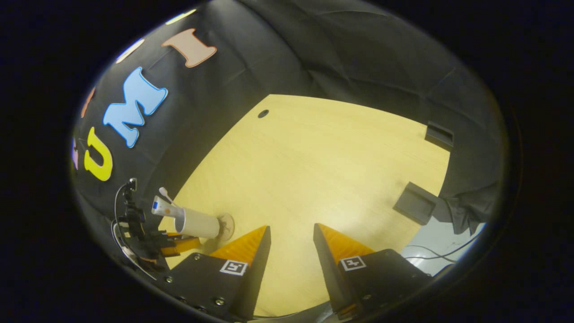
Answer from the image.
In the real scene, the point at (386, 171) and the point at (310, 111) are separated by 12.5 inches, point to point.
Looking at the point at (342, 159) and the point at (386, 171), the one further back is the point at (342, 159).
Relative to the camera, the point at (252, 81) sits at a depth of 24.8 inches.
The distance of the point at (230, 135) from the point at (342, 159) is about 21.5 inches.
The point at (265, 215) is at a depth of 11.8 inches.
The photo places the point at (230, 135) at a depth of 25.2 inches.
Taking the point at (345, 120) as the reference, the point at (310, 111) is farther away by 3.8 inches.
The point at (265, 215) lies at a distance from the point at (345, 120) of about 12.8 inches.
